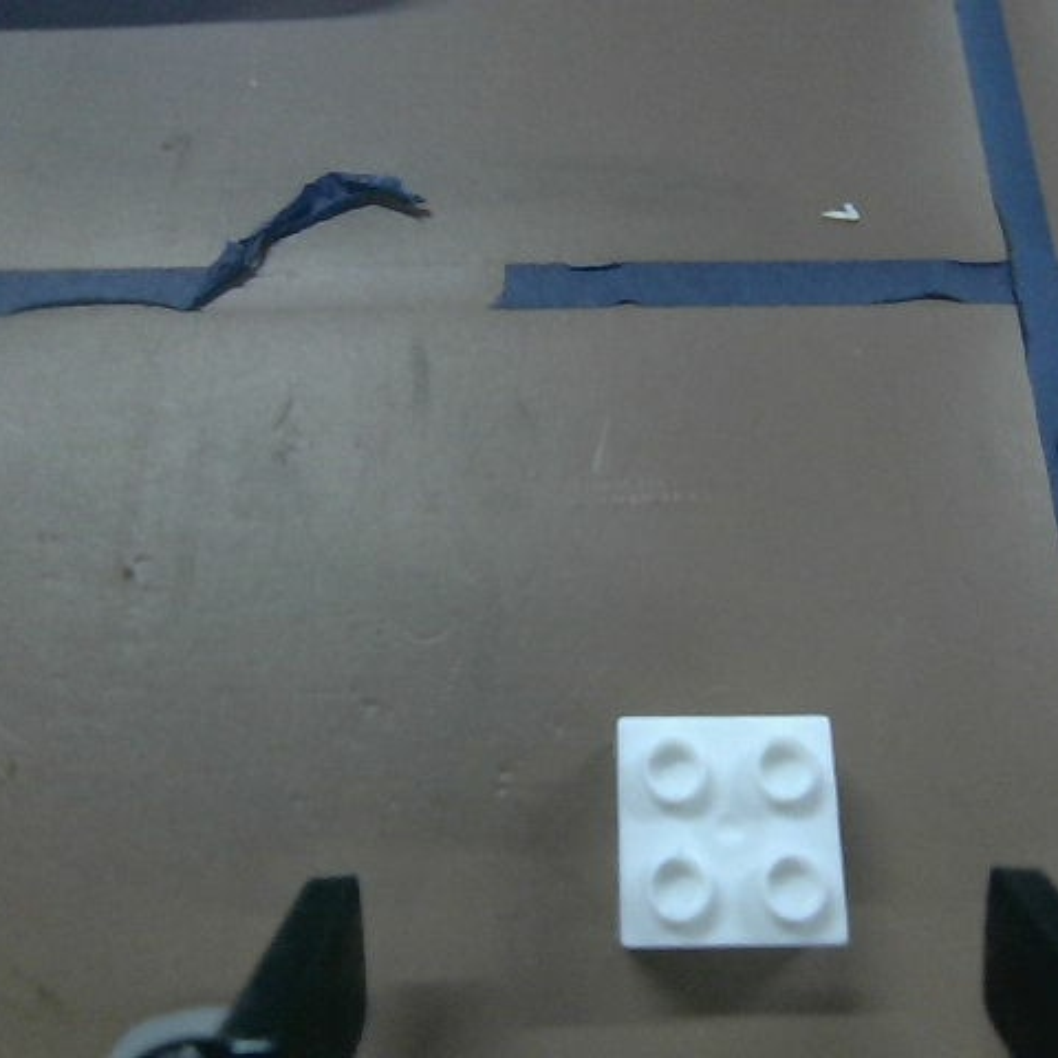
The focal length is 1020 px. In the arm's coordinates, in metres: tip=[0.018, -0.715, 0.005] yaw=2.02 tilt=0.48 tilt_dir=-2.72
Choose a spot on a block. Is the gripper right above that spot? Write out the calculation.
Block: at (728, 799)
Spot straight below the gripper: (671, 904)
Offset right in the image: about 0.007 m
Offset up in the image: about 0.014 m
Image right, in the arm's axes = (cos(yaw), sin(yaw)) = (cos(2.02), sin(2.02)) = (-0.434, 0.901)
Image up, in the arm's axes = (-sin(yaw), cos(yaw)) = (-0.901, -0.434)
Move = offset right * image right + offset up * image up = 0.007 * (-0.434, 0.901) + 0.014 * (-0.901, -0.434) = (-0.016, 0.000) m
Target = tip + move = (0.018, -0.715) + (-0.016, 0.000) = (0.002, -0.715) m
Length of the move = sqrt((-0.016)^2 + 0.000^2) = 0.016 m
Lined up (within 0.02 m)? 0.016 < 0.02, so yes
